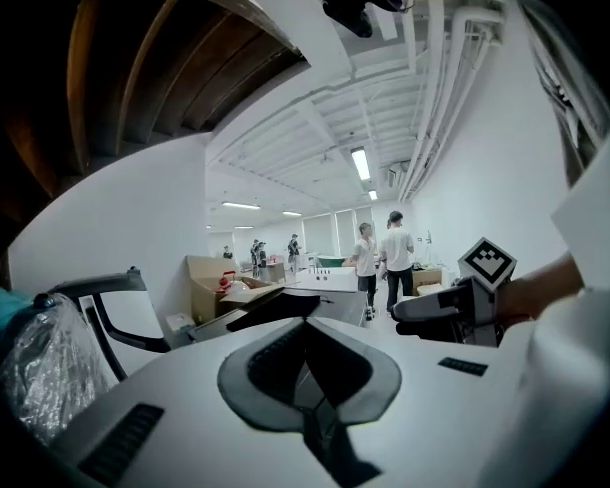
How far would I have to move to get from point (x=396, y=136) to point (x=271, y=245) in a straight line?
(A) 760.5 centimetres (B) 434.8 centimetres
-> B
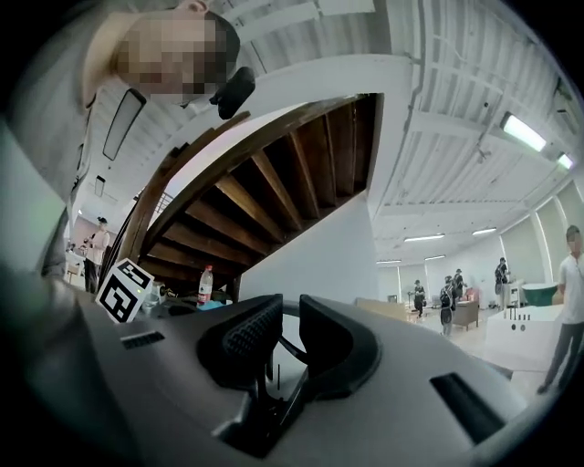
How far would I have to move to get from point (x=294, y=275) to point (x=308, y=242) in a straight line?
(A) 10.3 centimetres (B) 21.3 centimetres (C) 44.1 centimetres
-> C
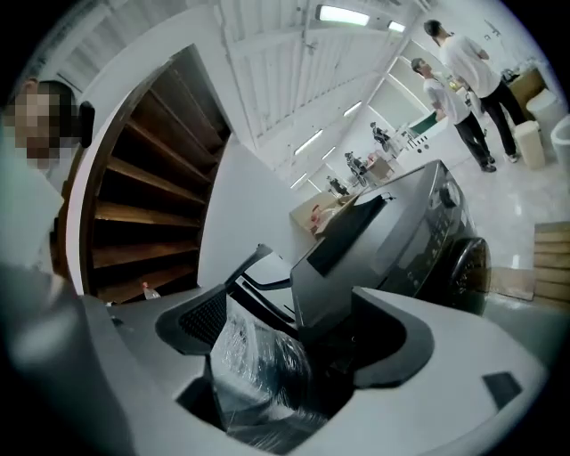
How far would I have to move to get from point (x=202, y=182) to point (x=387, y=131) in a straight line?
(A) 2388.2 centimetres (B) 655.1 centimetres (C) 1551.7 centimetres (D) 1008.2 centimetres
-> B
